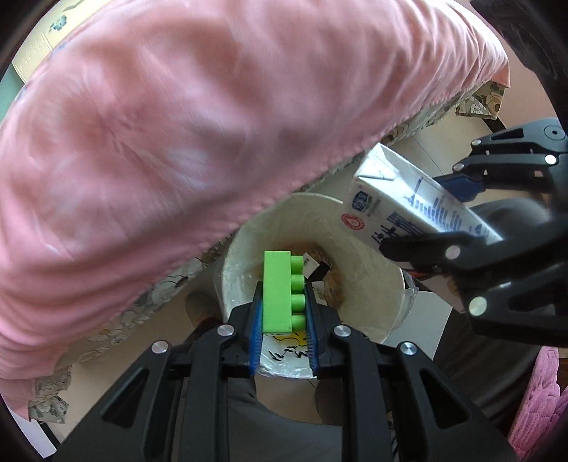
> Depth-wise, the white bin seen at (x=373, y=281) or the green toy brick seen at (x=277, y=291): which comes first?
the green toy brick
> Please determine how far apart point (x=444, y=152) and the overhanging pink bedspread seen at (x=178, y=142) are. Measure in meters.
0.932 m
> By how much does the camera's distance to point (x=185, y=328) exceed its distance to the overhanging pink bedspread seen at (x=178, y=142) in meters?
0.422 m
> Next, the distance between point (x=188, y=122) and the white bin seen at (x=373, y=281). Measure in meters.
0.336 m
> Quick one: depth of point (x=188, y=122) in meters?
0.087 m
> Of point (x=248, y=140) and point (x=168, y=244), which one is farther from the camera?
point (x=168, y=244)
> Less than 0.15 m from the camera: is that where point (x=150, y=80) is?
yes
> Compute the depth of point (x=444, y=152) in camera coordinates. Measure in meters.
0.653 m
